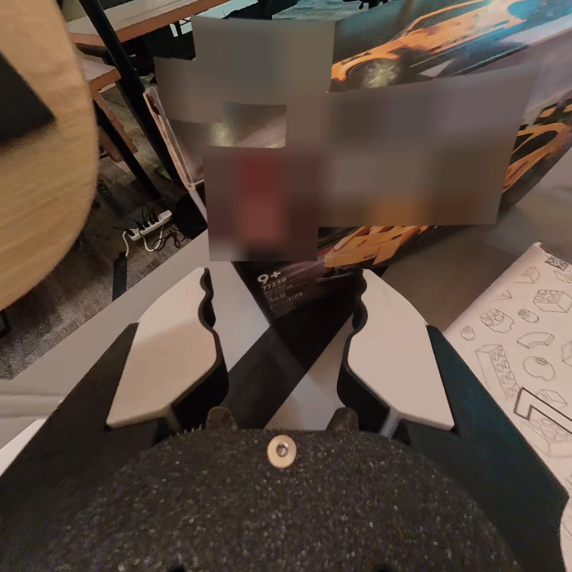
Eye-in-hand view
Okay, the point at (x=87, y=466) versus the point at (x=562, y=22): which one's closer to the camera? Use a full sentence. Between the point at (x=562, y=22) and the point at (x=87, y=466), the nearer to the camera turns out to be the point at (x=87, y=466).
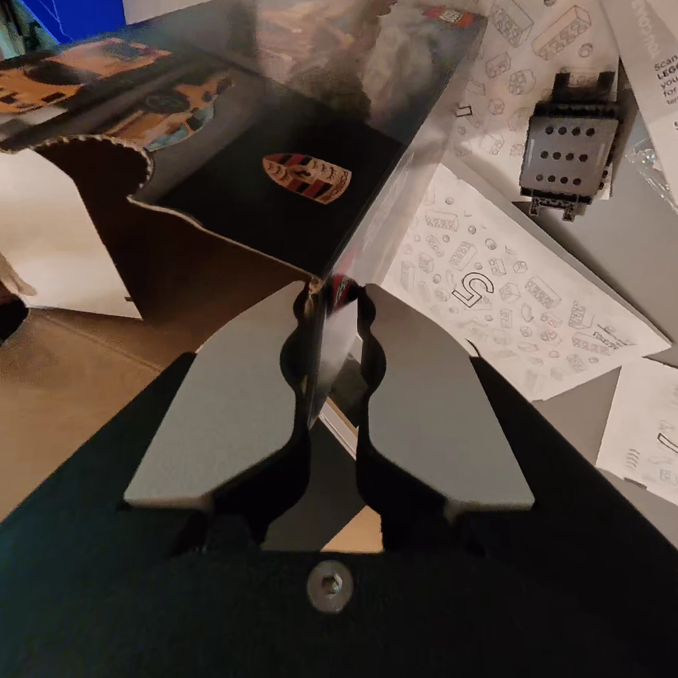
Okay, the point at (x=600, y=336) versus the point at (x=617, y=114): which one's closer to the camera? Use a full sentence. Between the point at (x=617, y=114) and the point at (x=600, y=336), the nearer to the camera turns out to be the point at (x=617, y=114).
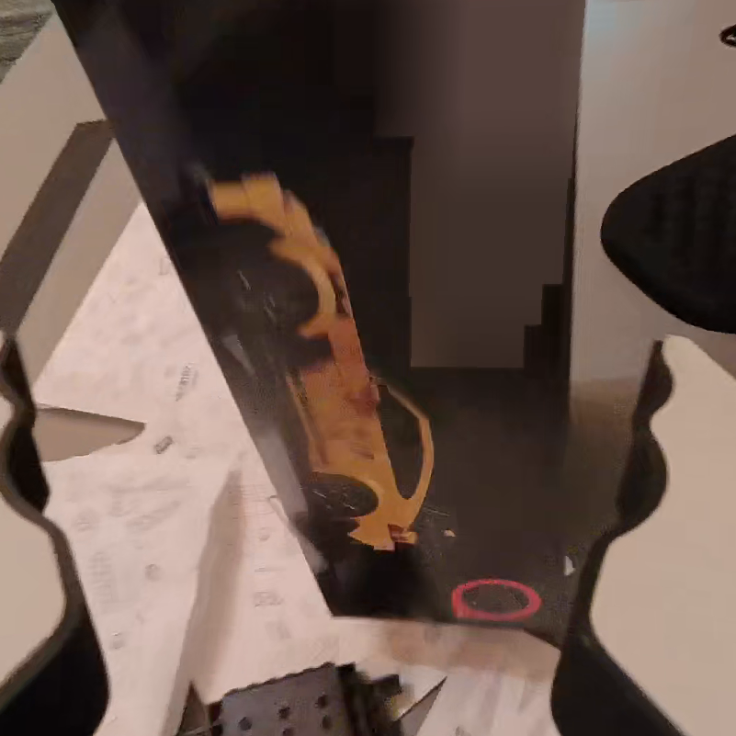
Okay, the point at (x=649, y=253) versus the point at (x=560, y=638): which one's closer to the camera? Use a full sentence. Between the point at (x=560, y=638) and the point at (x=649, y=253), the nearer to the camera turns out to be the point at (x=560, y=638).
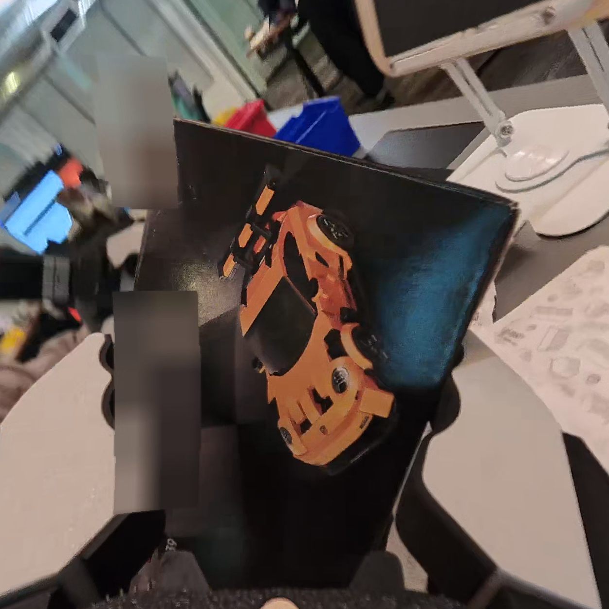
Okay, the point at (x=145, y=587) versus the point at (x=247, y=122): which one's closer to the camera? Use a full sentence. Between the point at (x=247, y=122) and the point at (x=145, y=587), the nearer to the camera turns out to be the point at (x=145, y=587).
